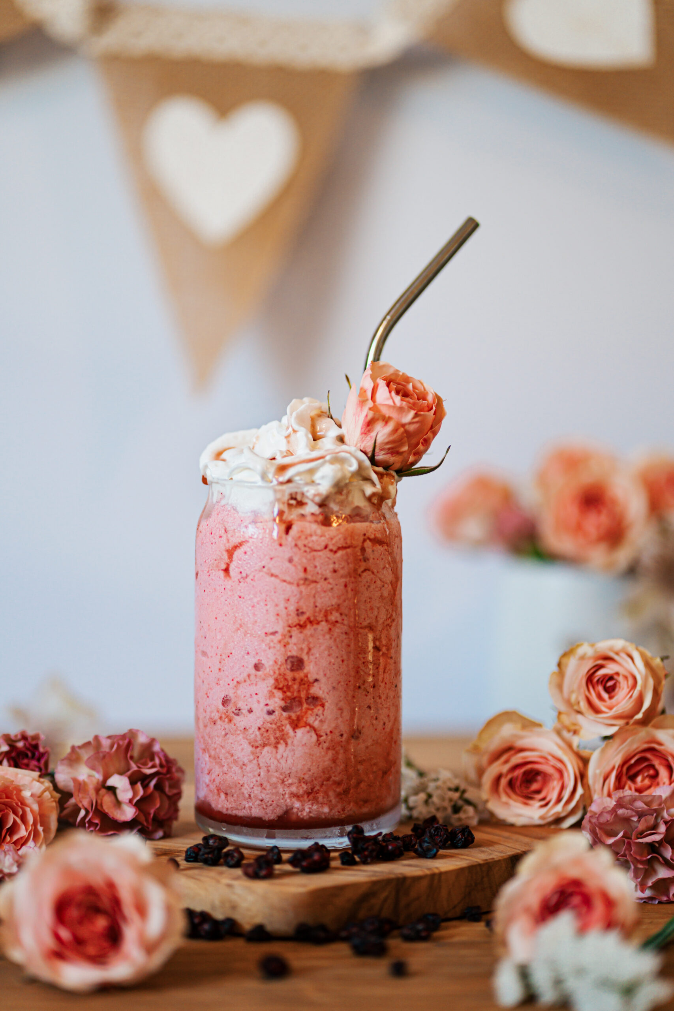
Verify: width of the pink carnation near column 121, row 786 > 2cm? Answer: Yes.
Quick one: depth of the olive wood board near column 355, row 883? Answer: 48.7cm.
need width of the glass jar near column 298, row 665 Answer: 7.2cm.
What's the minimum gripper opening that fits around the metal straw near column 417, row 288? Answer: 0.5cm.
How much does the glass jar near column 298, row 665 measure along its longest side? Answer: 12.7cm.
